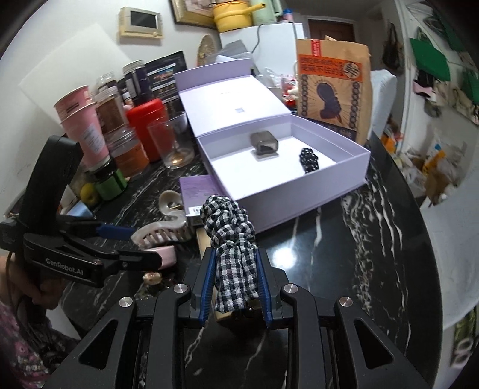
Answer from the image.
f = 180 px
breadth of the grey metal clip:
4.8 centimeters
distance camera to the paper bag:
27.6 centimeters
